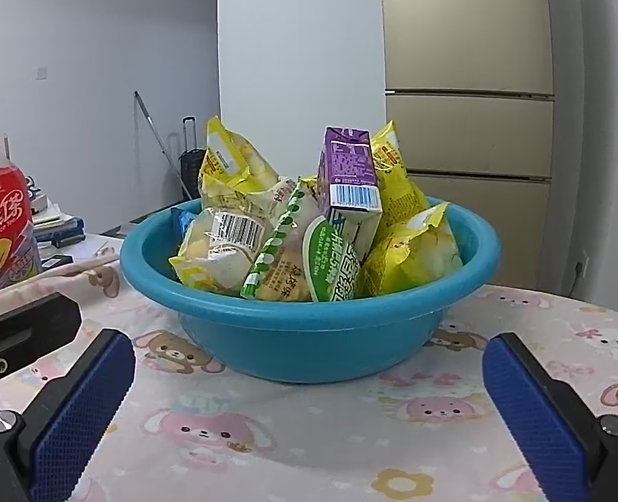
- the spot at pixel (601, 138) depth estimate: 119.0 centimeters.
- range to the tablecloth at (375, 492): 21.9 centimeters.
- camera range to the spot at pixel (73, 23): 221.2 centimeters.
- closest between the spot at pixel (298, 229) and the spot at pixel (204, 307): The spot at pixel (204, 307).
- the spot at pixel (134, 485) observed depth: 21.5 centimeters.
